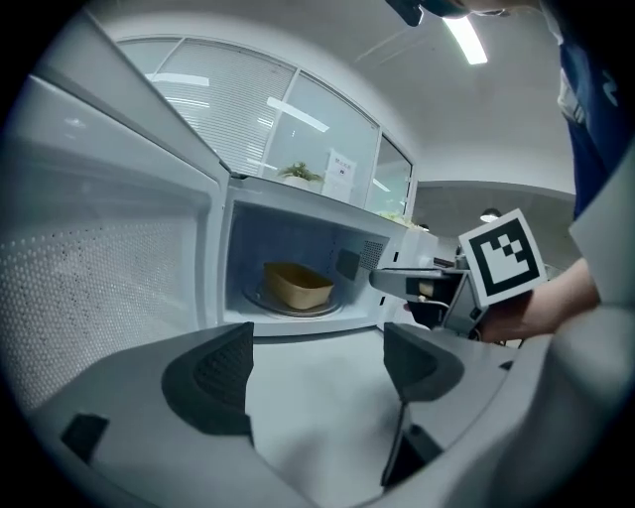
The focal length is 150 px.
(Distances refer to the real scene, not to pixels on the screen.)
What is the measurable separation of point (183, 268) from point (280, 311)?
0.18 metres

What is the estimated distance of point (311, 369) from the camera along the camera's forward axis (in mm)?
198

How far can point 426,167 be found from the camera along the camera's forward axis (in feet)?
6.32

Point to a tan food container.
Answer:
[295,286]

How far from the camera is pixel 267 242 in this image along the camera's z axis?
43.1 centimetres

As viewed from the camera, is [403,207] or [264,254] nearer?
[264,254]

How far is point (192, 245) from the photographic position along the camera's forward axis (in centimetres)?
11.5

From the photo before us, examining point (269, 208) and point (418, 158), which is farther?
point (418, 158)

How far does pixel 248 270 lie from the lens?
39.6 cm

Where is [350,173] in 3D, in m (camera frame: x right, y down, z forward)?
(0.310, -0.796, 1.350)

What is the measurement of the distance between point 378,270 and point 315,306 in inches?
6.31

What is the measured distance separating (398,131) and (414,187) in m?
0.89

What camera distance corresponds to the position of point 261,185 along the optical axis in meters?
0.17

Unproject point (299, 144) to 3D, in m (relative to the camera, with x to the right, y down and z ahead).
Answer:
(-0.160, -0.876, 1.032)

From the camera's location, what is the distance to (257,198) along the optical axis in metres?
0.18

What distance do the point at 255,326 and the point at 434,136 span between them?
10.851 ft

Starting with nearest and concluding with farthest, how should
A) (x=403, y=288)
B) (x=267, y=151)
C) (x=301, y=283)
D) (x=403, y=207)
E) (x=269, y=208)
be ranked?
1. (x=403, y=288)
2. (x=269, y=208)
3. (x=301, y=283)
4. (x=267, y=151)
5. (x=403, y=207)

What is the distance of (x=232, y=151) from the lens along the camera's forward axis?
80.8 centimetres
